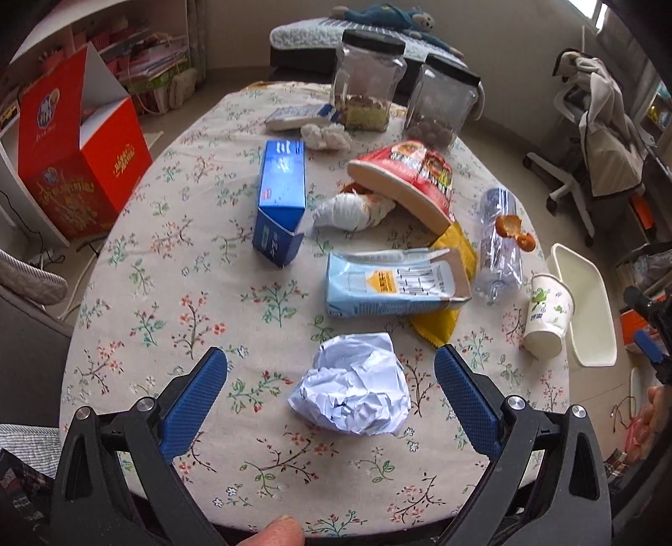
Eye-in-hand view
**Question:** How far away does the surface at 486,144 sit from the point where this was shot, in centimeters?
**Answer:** about 97.7 cm

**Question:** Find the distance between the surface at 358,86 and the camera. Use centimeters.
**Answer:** about 29.6 cm

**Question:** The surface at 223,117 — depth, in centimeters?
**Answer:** about 35.5 cm

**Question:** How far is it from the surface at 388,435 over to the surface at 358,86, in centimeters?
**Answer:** about 42.1 cm

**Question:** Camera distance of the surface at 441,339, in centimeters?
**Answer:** about 22.4 cm

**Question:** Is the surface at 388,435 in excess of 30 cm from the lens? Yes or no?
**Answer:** no

